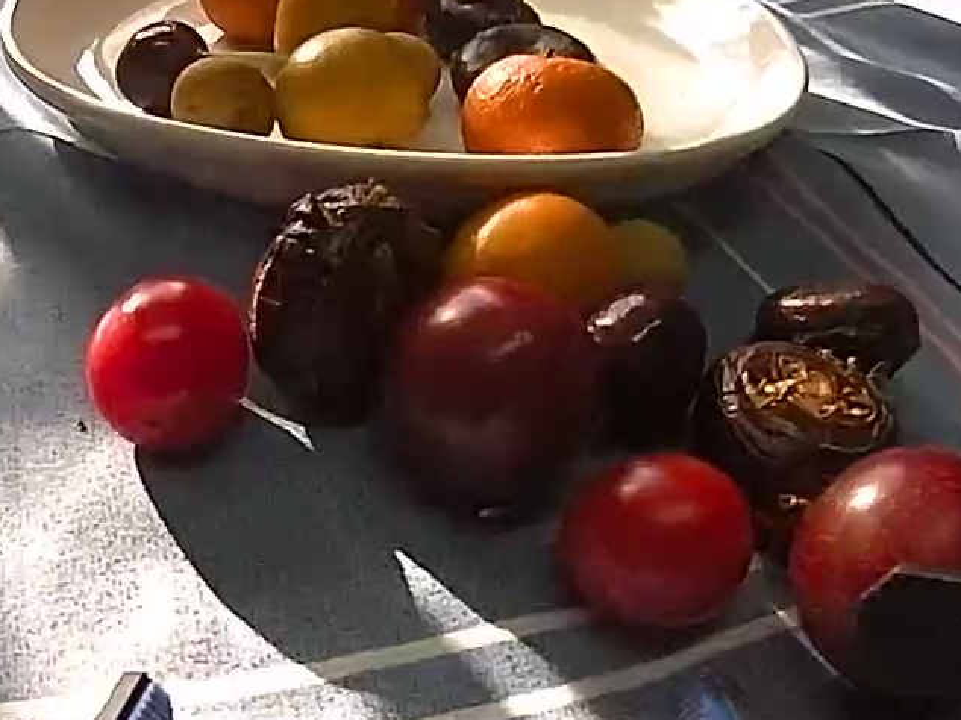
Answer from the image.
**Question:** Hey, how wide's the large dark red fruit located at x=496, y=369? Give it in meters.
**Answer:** Around 0.036 m, I'd say.

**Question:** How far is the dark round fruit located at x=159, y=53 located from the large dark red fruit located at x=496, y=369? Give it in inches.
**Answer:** Approximately 6.3 in.

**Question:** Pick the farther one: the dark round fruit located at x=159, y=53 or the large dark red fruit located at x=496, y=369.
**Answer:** The dark round fruit is deeper.

